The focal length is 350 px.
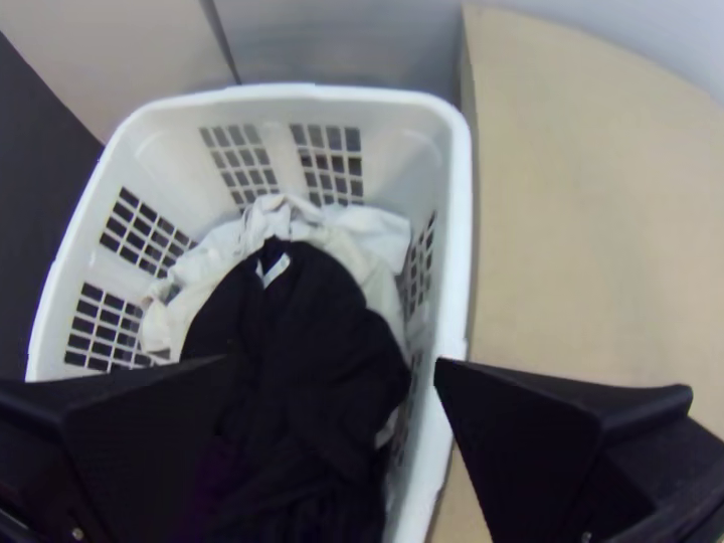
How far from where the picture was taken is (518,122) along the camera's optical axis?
0.288 meters

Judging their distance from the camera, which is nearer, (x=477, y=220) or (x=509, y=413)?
(x=509, y=413)

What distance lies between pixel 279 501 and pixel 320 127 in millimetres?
358

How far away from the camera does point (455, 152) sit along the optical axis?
279mm

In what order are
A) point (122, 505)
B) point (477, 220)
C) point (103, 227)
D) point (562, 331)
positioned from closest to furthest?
point (122, 505), point (562, 331), point (477, 220), point (103, 227)

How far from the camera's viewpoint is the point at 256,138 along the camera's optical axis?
369 millimetres

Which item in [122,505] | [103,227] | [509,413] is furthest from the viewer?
[103,227]

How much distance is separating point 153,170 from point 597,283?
0.505 meters

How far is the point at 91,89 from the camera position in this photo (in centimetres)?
58.0

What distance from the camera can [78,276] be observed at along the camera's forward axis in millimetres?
292

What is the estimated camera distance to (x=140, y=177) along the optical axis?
36.8 centimetres

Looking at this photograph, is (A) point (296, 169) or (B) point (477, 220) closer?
(B) point (477, 220)

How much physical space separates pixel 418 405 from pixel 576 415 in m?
0.191

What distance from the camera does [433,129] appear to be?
308 millimetres

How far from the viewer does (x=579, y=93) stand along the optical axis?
0.303m

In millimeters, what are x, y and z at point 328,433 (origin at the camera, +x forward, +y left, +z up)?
(252, 25, -128)

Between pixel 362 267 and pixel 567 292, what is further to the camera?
pixel 362 267

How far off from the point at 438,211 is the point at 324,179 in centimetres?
18.0

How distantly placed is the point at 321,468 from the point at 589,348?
9.03 inches

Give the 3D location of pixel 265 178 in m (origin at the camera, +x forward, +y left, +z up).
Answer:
(0.431, 0.124, 0.123)

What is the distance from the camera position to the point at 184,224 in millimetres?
461

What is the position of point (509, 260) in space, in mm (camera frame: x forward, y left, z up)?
(242, -110, 8)

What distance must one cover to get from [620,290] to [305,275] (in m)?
0.296
